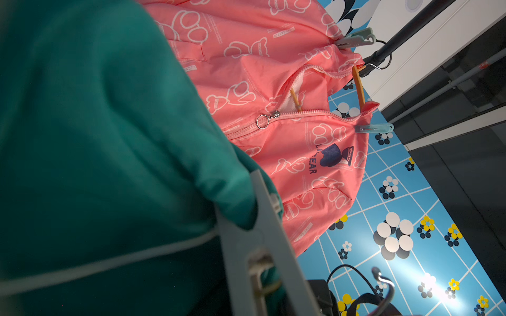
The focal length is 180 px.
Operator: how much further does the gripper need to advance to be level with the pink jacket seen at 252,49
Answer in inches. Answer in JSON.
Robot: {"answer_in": 8.9}
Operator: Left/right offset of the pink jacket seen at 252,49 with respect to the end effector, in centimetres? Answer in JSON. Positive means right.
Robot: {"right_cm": -1.3}
